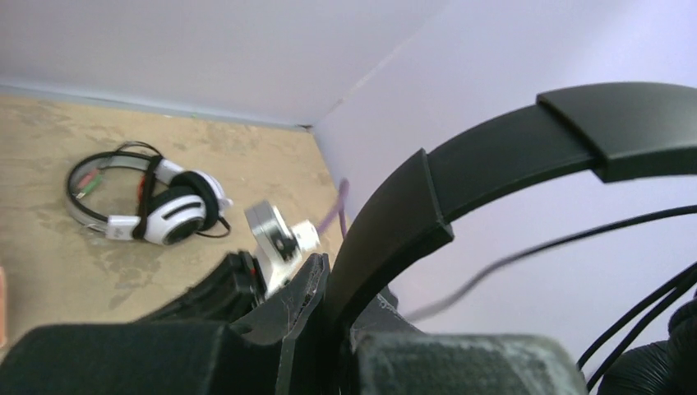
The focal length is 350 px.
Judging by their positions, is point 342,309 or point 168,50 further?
point 168,50

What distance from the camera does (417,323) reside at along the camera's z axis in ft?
2.857

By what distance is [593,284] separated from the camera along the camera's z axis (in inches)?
25.44

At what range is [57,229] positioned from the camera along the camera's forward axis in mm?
471

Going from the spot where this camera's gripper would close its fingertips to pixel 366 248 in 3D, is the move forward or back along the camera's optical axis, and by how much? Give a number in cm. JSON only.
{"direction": "back", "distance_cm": 7.7}

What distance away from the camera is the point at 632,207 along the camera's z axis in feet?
1.988

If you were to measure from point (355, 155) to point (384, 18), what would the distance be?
343 mm

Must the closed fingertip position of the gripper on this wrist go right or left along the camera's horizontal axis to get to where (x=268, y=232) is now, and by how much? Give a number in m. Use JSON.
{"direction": "left", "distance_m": 0.064}

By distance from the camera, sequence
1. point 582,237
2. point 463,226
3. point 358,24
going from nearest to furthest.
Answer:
point 582,237 < point 358,24 < point 463,226

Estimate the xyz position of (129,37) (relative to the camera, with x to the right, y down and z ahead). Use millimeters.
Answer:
(-337, -245, 524)

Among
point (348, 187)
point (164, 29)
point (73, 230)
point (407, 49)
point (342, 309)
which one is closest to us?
point (342, 309)

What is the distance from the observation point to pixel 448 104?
31.21 inches

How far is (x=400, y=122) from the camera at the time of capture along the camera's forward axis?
0.867 m

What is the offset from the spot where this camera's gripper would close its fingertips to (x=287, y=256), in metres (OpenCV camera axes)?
(-0.050, 0.023, 0.159)

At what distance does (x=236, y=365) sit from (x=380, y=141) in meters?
0.884

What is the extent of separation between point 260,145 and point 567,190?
0.659 metres

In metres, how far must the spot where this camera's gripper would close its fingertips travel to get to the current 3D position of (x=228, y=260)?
0.204

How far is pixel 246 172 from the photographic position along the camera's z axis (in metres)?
0.766

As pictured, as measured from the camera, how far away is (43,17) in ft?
1.477

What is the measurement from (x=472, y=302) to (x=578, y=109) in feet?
2.607

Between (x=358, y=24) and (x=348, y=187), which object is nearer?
(x=358, y=24)

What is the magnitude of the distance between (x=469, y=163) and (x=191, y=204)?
532mm

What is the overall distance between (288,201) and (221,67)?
30.9cm

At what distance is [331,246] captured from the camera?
0.850 m

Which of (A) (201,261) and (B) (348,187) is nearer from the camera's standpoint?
(A) (201,261)

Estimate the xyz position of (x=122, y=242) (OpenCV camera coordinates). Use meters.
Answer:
(-0.345, 0.062, 0.521)

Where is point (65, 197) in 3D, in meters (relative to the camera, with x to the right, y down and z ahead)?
(-0.408, -0.004, 0.494)
